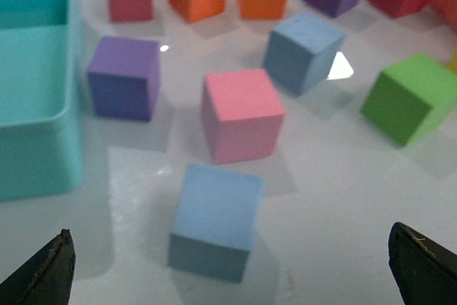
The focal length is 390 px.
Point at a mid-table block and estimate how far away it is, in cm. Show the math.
Pixel: (303, 51)
Endpoints: (283, 86), (317, 17)
Size in the image = sqrt((317 - 283)^2 + (86 - 17)^2) = 77 px
Physical size ≈ 8.4 cm
Distance = focal length * physical size / size in the image = 390 * 8.4 / 77 = 42.5 cm
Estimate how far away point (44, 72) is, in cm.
44.5
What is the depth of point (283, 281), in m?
0.298
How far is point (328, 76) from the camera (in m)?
0.458
